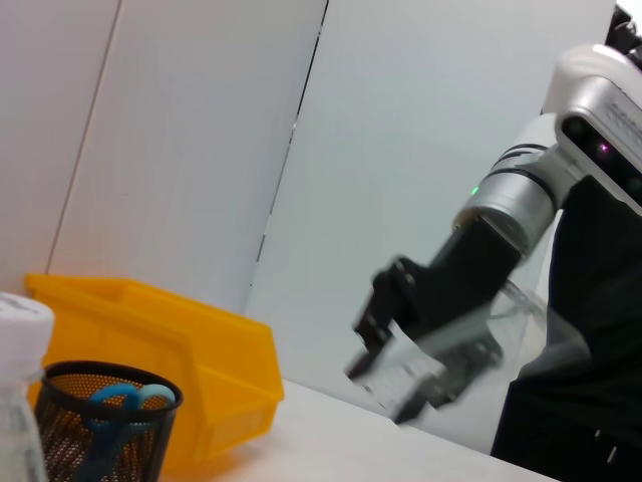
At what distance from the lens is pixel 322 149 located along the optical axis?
93.1 centimetres

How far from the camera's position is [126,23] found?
1.909ft

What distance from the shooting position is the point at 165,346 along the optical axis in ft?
1.62

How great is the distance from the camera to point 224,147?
78.5 cm

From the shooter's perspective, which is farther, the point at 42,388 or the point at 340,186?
the point at 340,186

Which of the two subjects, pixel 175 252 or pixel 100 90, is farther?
pixel 175 252

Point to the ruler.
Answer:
(441, 346)

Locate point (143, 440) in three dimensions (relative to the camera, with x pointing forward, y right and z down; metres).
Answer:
(0.345, -0.095, 0.111)

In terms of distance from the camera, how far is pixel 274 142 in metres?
0.91

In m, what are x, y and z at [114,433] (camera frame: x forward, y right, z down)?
(0.334, -0.108, 0.103)

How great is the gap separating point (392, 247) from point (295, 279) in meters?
0.16

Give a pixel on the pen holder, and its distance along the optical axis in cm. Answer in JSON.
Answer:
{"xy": [91, 433], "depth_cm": 33.1}

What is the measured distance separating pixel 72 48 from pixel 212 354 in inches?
12.28

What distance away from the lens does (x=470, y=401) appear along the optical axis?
0.84 meters

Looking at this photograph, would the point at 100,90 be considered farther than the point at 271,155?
No

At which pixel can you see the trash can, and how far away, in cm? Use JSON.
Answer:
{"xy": [192, 351], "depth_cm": 48.2}

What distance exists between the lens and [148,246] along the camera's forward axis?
703mm

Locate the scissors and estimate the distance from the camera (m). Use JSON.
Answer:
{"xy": [125, 401], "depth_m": 0.340}

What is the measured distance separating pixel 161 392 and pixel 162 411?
1.1 centimetres

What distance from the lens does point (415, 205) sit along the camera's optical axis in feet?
2.89

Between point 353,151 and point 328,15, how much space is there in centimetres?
21.3
